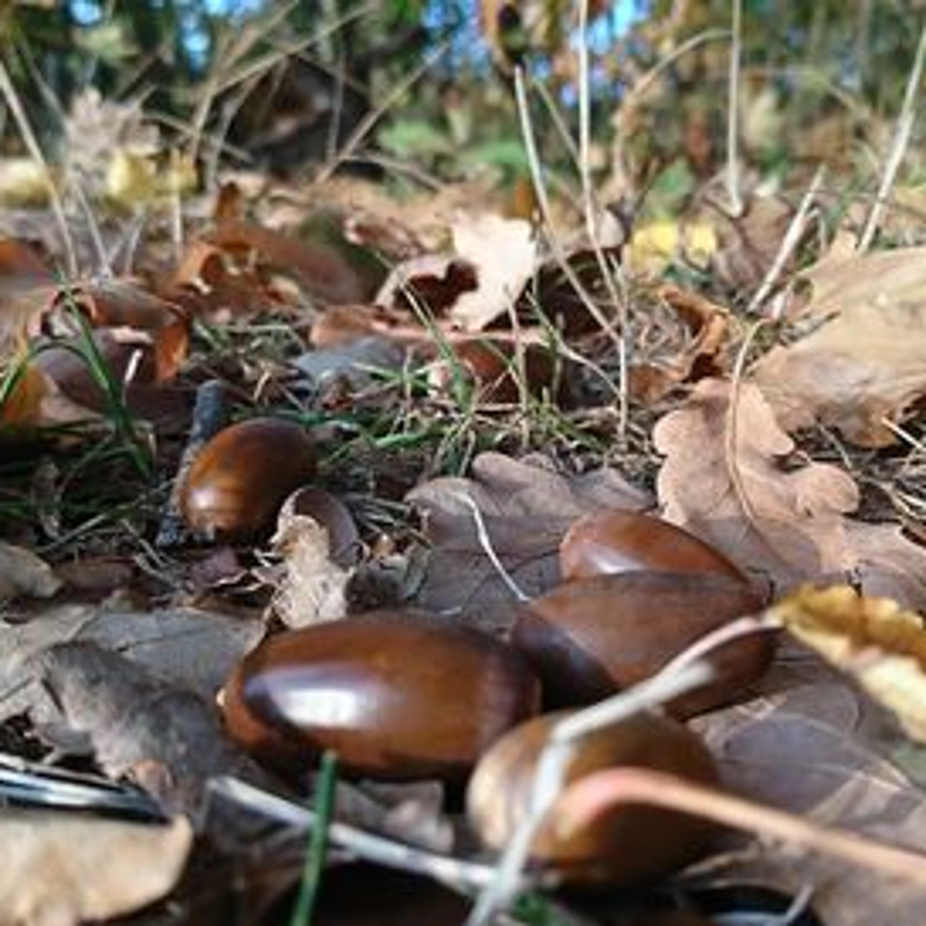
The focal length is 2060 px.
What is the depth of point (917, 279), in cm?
19.7
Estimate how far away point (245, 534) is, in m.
0.24
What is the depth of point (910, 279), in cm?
19.7
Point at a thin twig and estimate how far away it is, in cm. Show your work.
Location: (354, 839)
Endpoints: (208, 781), (486, 883)
Size in pixels = sqrt((486 - 208)^2 + (883 - 781)^2) = 296 px
True size: about 2.3 cm
Depth = focal length * true size / size in pixels = 2060 * 2.3 / 296 = 16.0 cm
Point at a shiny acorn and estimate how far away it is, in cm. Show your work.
Location: (378, 697)
Endpoints: (222, 700), (537, 690)
Size in pixels = sqrt((537 - 222)^2 + (700 - 690)^2) = 315 px
True size: about 2.7 cm
Depth = focal length * true size / size in pixels = 2060 * 2.7 / 315 = 17.7 cm
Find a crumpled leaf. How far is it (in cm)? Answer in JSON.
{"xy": [15, 673], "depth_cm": 19.5}
